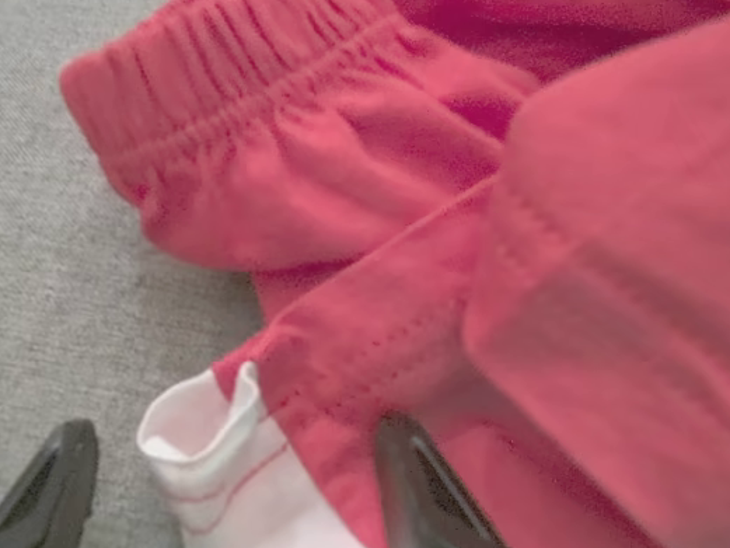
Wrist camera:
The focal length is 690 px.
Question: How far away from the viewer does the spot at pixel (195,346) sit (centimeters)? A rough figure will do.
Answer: 12cm

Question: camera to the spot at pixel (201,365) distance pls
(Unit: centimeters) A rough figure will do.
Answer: 12cm

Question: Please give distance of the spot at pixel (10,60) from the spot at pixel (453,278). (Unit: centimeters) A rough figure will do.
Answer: 13cm

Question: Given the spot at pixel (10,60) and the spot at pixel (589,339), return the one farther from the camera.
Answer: the spot at pixel (10,60)

